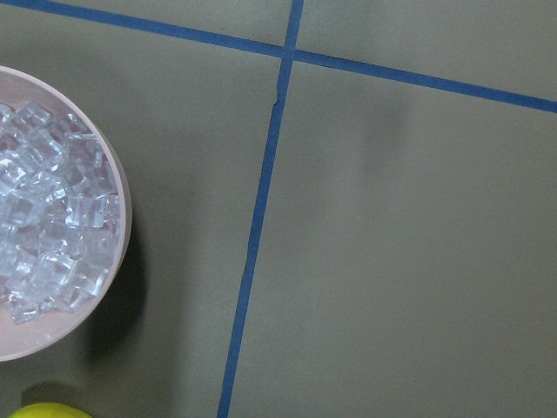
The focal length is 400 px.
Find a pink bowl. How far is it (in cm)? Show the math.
Pixel: (113, 270)
Endpoints: (65, 97), (65, 335)
Size in pixels = 335 - 97 = 238 px
Real size ≈ 15.7 cm
Distance from the camera = focal length · real size / size in pixels = 400 · 15.7 / 238 = 26.4 cm
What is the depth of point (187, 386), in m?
0.38
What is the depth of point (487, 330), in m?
0.39
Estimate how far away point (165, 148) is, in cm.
36.2
